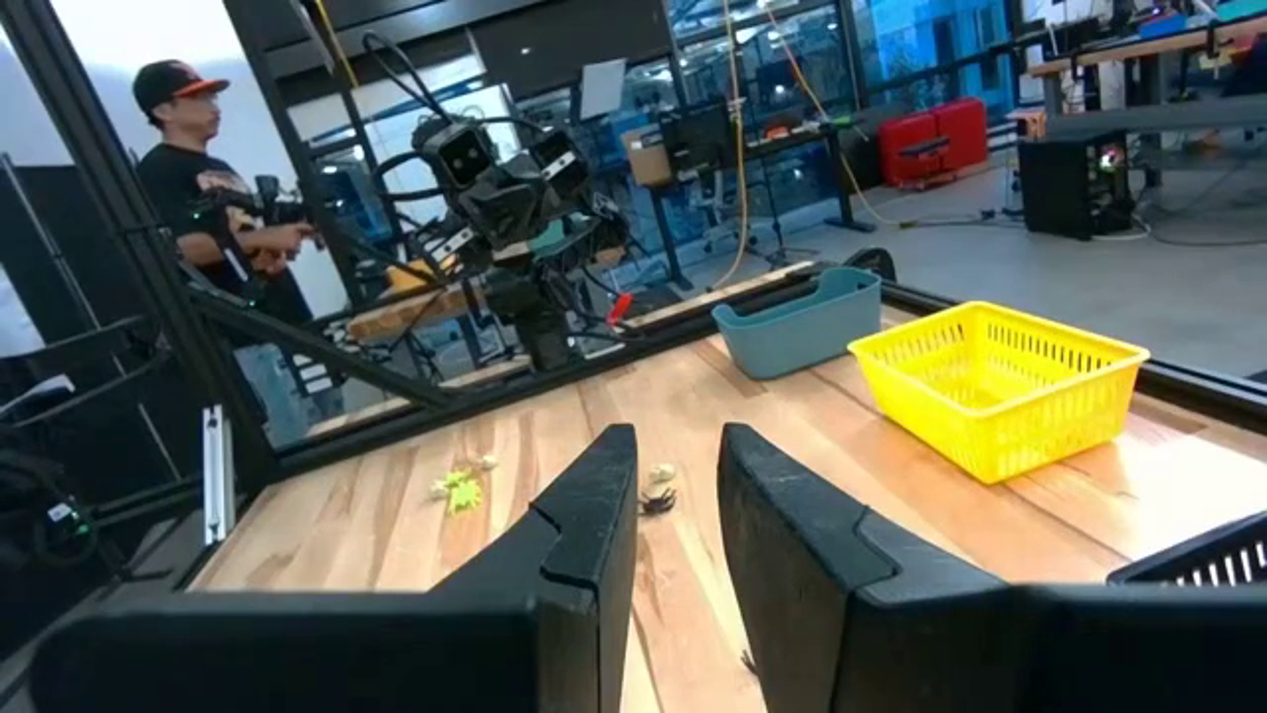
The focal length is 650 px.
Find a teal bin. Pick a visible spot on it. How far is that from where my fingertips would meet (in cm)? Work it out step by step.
Where the fingertips would meet: at (691, 462), depth ≈ 10.9 cm
Teal bin: at (794, 335), depth ≈ 59.3 cm
Forward = object depth - fingertip depth = 59.3 - 10.9 = 48.4 cm
Right of the fingertips ≈ 14.2 cm
Down from the fingertips ≈ -3.4 cm
Total distance = sqrt(forward^2 + right^2 + down^2) = sqrt(48.4^2 + 14.2^2 + (-3.4)^2) = 50.6 cm
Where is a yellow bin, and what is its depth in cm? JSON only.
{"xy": [965, 377], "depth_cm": 48.7}
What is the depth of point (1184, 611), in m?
0.036
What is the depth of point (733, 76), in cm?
367.2
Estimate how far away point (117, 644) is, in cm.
3.4
